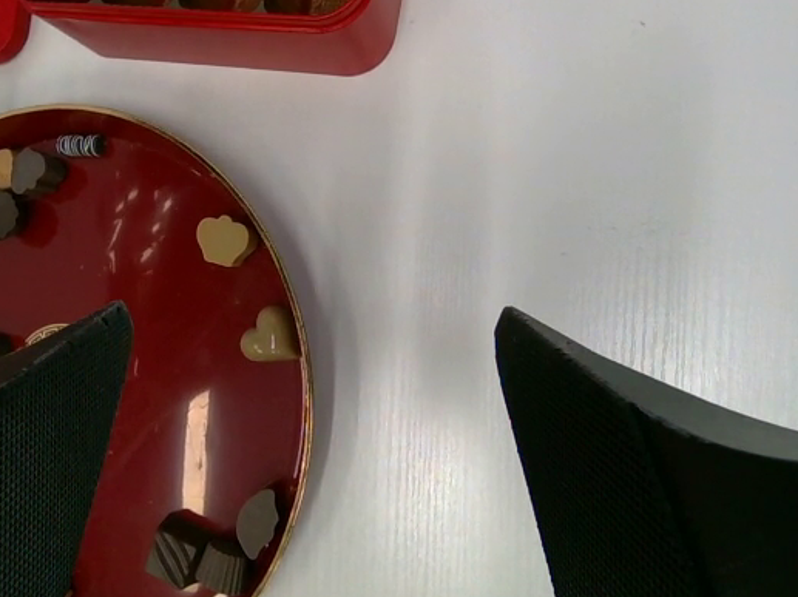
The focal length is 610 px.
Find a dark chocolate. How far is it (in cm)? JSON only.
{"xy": [181, 539], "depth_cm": 28.7}
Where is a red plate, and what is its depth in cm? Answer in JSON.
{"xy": [215, 426], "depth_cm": 30.1}
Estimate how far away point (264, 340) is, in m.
0.29
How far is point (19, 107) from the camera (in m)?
0.36
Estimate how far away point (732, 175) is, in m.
0.25
